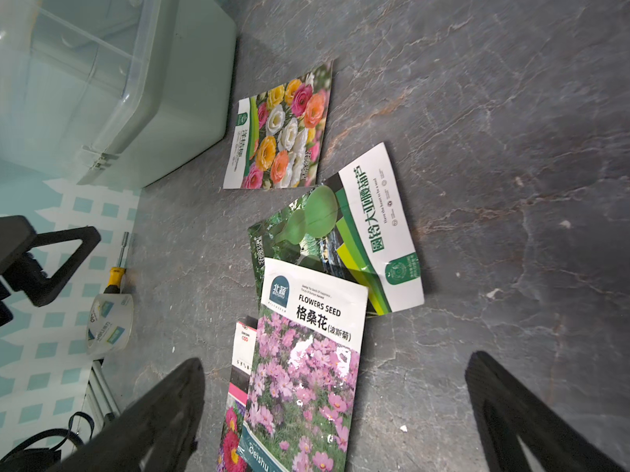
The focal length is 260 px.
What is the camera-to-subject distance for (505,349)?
5.25 inches

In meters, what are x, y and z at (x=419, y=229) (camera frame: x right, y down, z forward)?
(0.072, -0.005, 0.175)

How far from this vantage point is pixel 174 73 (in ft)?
1.077

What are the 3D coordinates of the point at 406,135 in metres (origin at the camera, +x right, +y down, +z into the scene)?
(0.069, -0.071, 0.193)

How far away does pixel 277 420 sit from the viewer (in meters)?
0.237

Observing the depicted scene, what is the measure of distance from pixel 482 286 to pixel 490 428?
0.081 meters

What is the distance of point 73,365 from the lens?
0.657m

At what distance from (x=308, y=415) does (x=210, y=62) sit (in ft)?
1.355

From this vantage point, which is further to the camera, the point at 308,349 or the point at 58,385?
the point at 58,385

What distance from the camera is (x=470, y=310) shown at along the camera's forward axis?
0.147m

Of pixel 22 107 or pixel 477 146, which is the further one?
pixel 22 107

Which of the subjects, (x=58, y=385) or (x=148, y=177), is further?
(x=58, y=385)

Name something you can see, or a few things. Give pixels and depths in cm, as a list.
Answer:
- tape roll (108, 327): 52.1 cm
- yellow-handled screwdriver (119, 265): 63.7 cm

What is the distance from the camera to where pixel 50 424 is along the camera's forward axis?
2.095 ft

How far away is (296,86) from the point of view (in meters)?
0.294

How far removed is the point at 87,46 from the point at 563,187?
0.419 metres

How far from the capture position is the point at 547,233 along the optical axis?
128 millimetres

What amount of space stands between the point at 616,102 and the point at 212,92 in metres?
0.405
